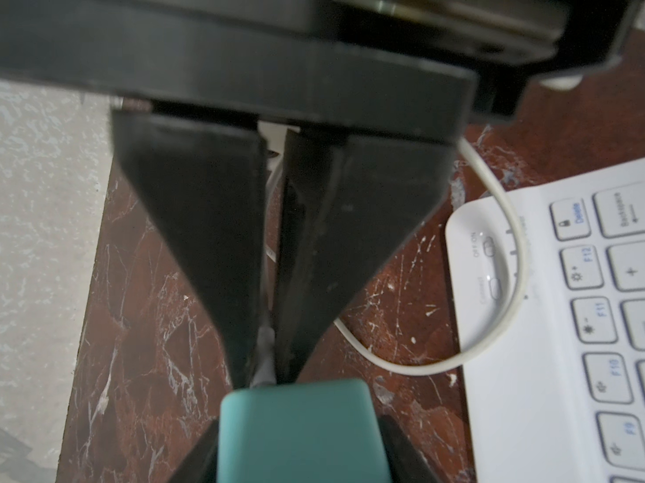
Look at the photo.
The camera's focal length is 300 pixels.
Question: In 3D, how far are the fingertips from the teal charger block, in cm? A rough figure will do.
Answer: 3

